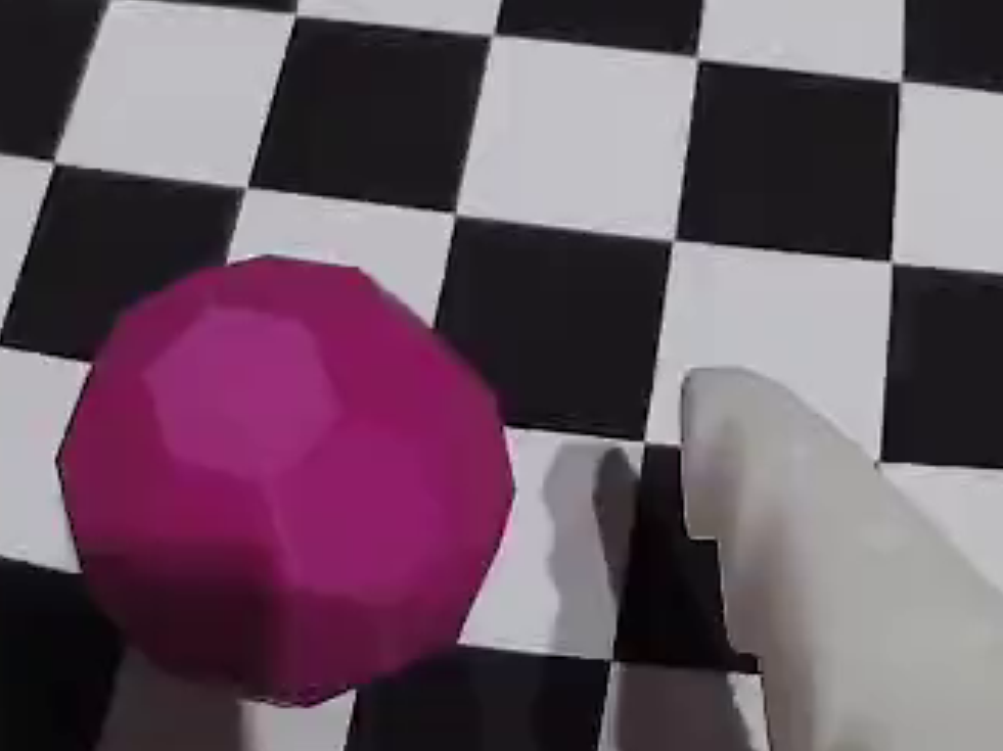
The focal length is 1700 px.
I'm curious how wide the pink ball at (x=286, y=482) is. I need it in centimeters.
3.1 cm

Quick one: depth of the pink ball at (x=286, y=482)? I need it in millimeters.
108 mm

